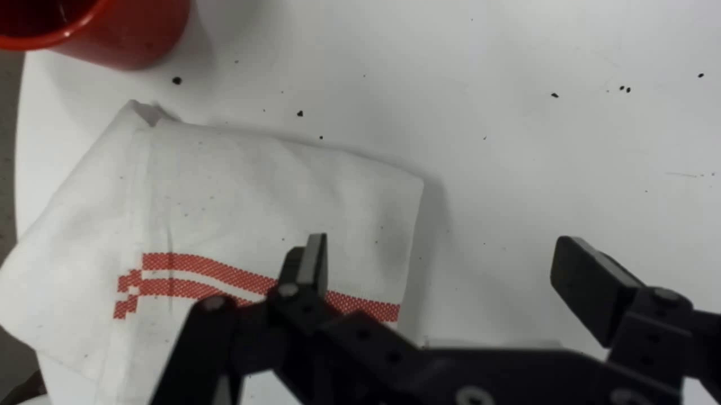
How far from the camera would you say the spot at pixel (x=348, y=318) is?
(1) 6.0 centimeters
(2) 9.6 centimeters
(2)
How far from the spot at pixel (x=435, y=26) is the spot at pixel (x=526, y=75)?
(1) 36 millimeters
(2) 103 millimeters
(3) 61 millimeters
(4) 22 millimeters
(3)
